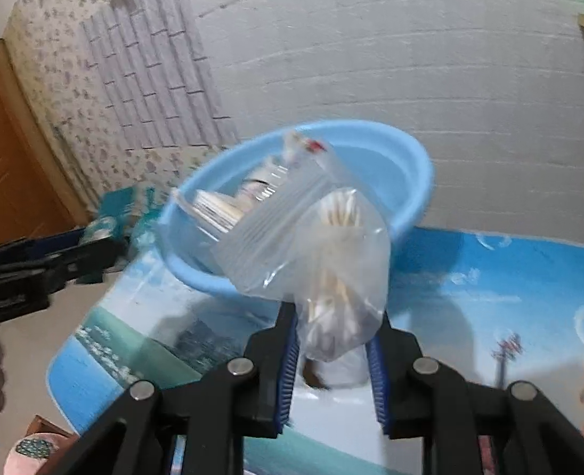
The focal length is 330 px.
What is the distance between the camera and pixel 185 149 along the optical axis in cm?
108.2

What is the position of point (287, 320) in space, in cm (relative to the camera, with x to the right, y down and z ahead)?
(-0.2, 2.6, 10.2)

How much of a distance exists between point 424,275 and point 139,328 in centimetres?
30.9

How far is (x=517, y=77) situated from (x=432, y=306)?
54.7 centimetres

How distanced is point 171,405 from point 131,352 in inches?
11.56

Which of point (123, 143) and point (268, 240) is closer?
point (268, 240)

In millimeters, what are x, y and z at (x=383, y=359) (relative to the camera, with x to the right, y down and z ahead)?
(24, 33, 82)

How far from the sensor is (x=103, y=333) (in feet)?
1.132

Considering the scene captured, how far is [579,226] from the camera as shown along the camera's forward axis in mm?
609

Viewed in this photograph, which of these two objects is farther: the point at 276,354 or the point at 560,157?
the point at 560,157

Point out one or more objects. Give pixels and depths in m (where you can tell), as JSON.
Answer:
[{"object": "basin", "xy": [406, 184]}, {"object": "small table", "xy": [524, 286], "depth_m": 0.234}]

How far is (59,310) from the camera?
1.413 m

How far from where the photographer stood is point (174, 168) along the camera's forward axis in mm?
1192

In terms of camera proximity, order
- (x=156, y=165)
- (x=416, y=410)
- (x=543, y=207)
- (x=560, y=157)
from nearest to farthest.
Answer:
(x=416, y=410), (x=560, y=157), (x=543, y=207), (x=156, y=165)

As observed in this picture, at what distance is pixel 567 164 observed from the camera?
1.751ft

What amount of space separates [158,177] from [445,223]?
1.106 m

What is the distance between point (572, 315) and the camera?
192 mm

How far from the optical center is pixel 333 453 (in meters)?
0.189
